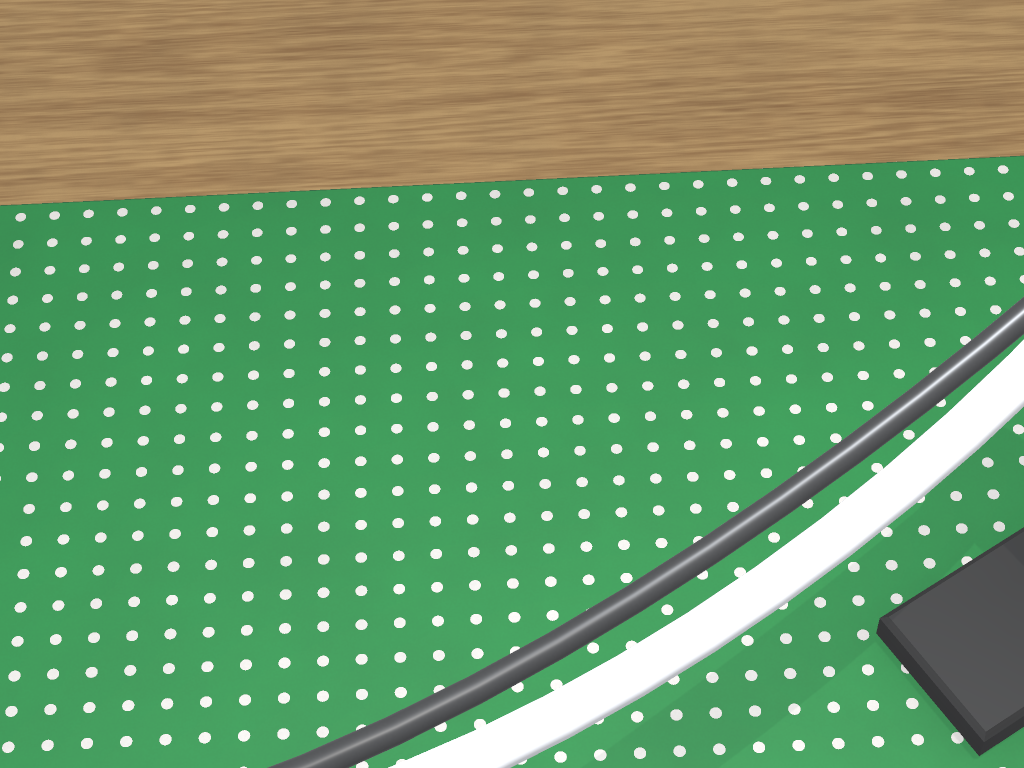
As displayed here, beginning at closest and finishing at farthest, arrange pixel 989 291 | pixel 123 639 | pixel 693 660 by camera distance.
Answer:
pixel 693 660 → pixel 123 639 → pixel 989 291

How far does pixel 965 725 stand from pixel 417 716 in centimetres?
27.0

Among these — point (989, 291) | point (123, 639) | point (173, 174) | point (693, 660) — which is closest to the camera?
point (693, 660)

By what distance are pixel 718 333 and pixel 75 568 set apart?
24.6 centimetres

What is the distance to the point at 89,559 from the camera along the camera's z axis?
793 millimetres

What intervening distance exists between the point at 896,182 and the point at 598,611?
0.371 metres

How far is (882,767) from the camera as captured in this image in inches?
29.25

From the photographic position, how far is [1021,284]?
0.847m

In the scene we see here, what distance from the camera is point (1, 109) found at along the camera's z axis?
182.9 centimetres

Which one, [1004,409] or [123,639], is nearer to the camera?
[1004,409]

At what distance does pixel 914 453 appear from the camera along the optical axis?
59.8cm

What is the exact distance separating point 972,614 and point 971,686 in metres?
0.026

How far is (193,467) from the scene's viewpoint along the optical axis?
2.666 feet

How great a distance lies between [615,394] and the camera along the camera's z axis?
82.5 centimetres

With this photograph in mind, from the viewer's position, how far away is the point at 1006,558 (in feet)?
2.516

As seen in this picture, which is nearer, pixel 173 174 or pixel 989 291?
pixel 989 291

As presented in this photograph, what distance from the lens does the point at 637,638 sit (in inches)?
30.35

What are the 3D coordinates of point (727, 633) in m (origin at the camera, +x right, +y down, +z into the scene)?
(0.056, 0.065, 0.594)

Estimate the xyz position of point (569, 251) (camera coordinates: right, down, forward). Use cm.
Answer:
(2.2, -5.0, 86.0)

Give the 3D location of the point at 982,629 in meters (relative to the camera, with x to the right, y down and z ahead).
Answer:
(0.155, 0.081, 0.753)

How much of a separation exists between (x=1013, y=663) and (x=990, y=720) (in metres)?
0.022

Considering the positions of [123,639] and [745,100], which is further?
[745,100]

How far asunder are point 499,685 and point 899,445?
30.8 centimetres
